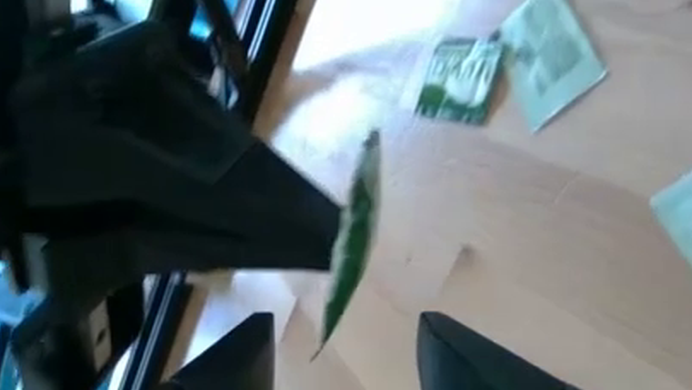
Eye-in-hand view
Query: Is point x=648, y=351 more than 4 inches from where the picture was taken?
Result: yes
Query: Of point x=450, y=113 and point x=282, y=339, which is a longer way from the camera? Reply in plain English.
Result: Of point x=450, y=113 and point x=282, y=339, the more remote from the camera is point x=282, y=339.
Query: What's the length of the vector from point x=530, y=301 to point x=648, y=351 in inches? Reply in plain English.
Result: Measured point to point, point x=530, y=301 and point x=648, y=351 are 1.9 inches apart.
